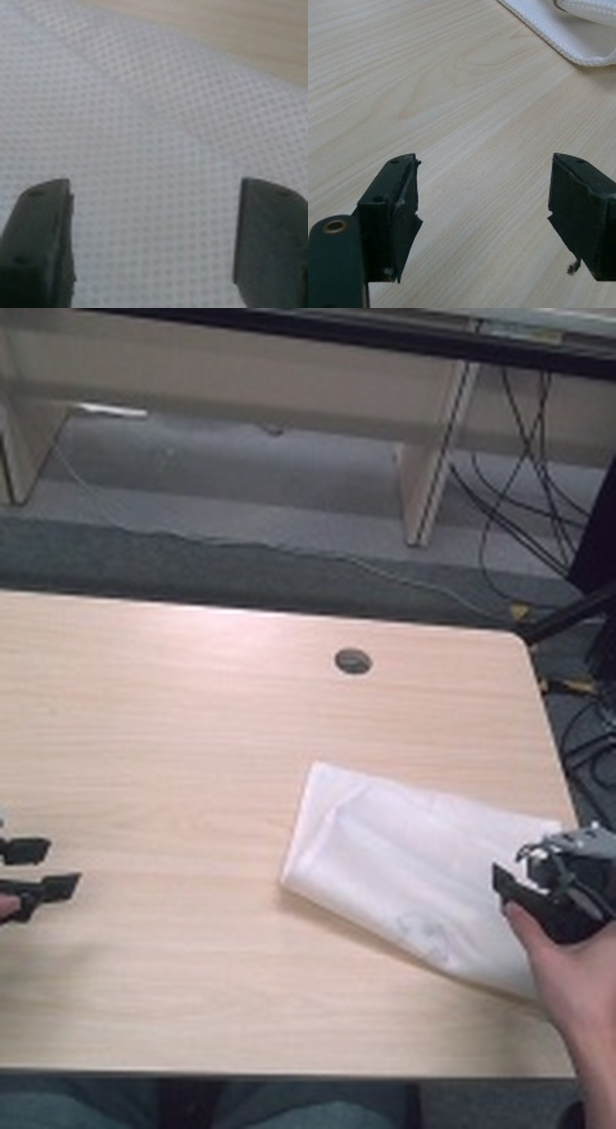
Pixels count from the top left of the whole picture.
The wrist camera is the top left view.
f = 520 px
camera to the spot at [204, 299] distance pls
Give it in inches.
It's roughly 7.2 in from the lens.

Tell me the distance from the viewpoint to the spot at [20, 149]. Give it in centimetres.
20.7 cm or so.

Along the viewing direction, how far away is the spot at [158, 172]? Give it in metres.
The spot at [158, 172] sits about 0.207 m away.

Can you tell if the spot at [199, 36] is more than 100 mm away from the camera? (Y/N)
Y.

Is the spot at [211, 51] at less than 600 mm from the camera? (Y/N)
Y.

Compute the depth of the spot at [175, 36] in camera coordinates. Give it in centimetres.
That's 25.0 cm.

